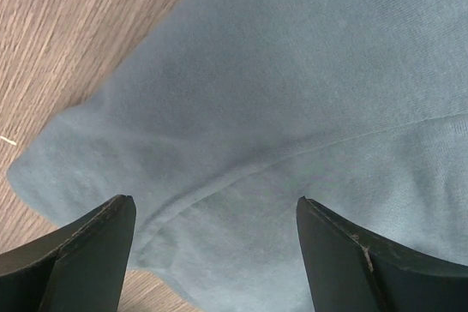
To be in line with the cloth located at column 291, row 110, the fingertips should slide 0.031 metres to the right.
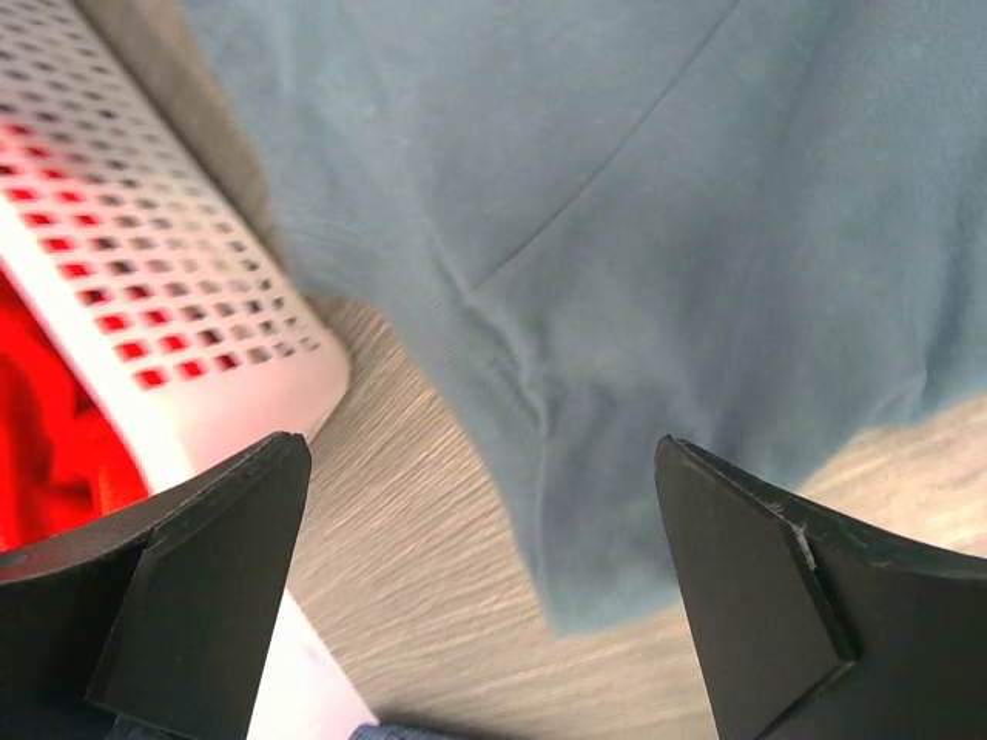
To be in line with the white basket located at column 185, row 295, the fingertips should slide 0.103 metres to the left.
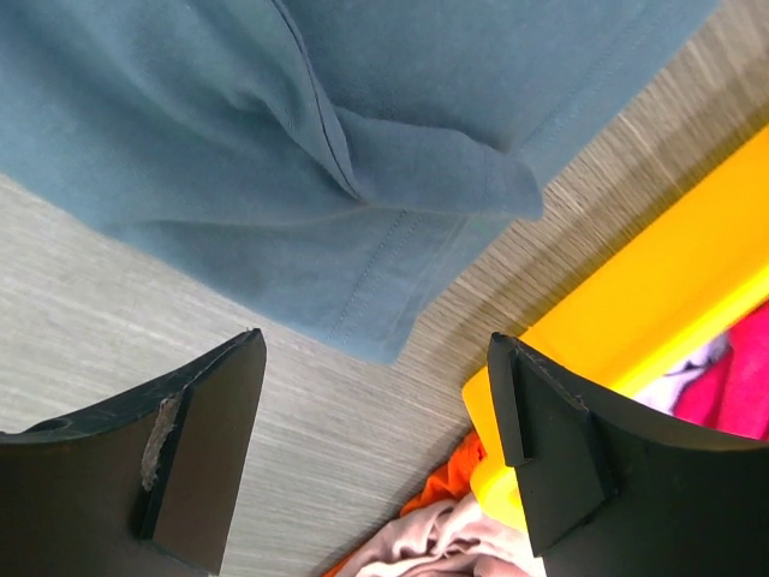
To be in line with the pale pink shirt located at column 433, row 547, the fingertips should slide 0.029 metres to the right.
